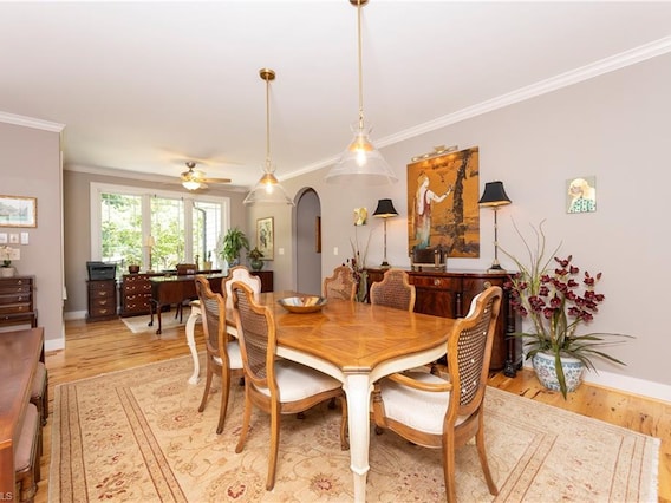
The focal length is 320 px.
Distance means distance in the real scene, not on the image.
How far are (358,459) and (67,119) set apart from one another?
4.54 metres

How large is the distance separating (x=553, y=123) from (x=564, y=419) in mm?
2424

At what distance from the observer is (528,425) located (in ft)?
6.86

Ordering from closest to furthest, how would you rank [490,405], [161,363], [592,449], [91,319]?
[592,449] → [490,405] → [161,363] → [91,319]

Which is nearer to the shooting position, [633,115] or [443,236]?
[633,115]

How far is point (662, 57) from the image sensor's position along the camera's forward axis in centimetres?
235

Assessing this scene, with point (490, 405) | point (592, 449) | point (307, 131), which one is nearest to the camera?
point (592, 449)

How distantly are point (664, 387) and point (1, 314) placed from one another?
5.93 meters

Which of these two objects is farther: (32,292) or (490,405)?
(32,292)

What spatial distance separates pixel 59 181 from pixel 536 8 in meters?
4.94

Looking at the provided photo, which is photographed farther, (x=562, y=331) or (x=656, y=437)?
(x=562, y=331)

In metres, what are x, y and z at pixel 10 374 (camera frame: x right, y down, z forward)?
(-1.37, 0.52, 1.39)

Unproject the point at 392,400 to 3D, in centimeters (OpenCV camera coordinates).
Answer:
(27, 70, 152)

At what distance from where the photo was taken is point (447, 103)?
3.27m

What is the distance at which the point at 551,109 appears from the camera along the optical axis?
289cm

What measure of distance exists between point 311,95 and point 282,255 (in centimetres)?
383

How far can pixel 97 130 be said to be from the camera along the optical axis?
13.2 feet

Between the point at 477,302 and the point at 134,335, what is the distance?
465 cm

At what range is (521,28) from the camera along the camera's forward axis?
2188 mm

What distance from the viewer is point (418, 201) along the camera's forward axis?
3.89 meters

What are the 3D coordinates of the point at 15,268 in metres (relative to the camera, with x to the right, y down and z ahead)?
(-3.57, 0.19, 3.68)

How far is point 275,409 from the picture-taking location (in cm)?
162

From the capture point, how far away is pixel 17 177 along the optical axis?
3642 millimetres
